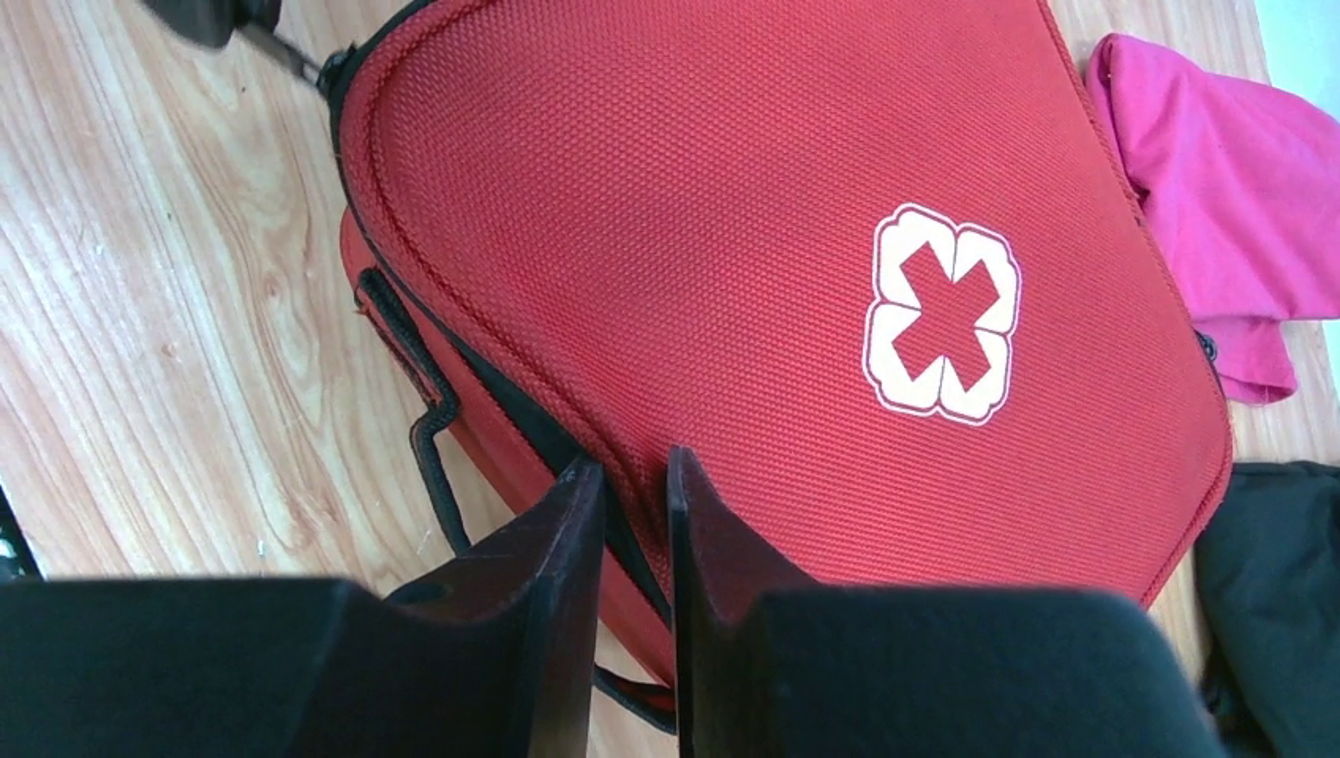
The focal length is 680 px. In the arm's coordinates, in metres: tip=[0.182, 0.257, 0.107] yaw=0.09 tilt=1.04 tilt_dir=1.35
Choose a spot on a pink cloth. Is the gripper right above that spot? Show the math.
Pink cloth: pixel (1225, 146)
Where the gripper would land: (636, 464)
Gap right in the image ~ 0.392 m
Gap up in the image ~ 0.172 m
Image right, in the arm's axes = (cos(yaw), sin(yaw)) = (cos(0.09), sin(0.09)) = (0.996, 0.090)
Image up, in the arm's axes = (-sin(yaw), cos(yaw)) = (-0.090, 0.996)
Move = gap right * image right + gap up * image up = 0.392 * (0.996, 0.090) + 0.172 * (-0.090, 0.996) = (0.375, 0.207) m
Target = tip + move = (0.182, 0.257) + (0.375, 0.207) = (0.557, 0.464) m
Length of the move = sqrt(0.375**2 + 0.207**2) = 0.428 m
Lined up (within 0.02 m)? 0.428 >= 0.02, so no
